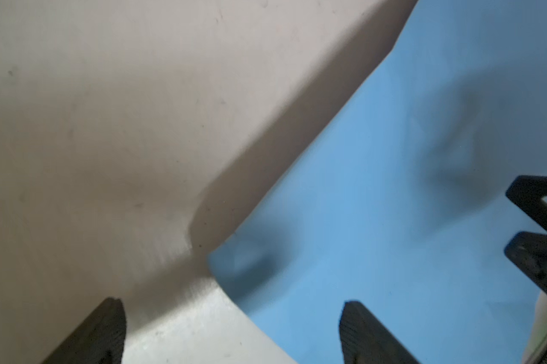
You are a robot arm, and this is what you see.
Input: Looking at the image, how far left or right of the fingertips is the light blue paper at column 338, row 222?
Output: Around 5.2 centimetres to the right.
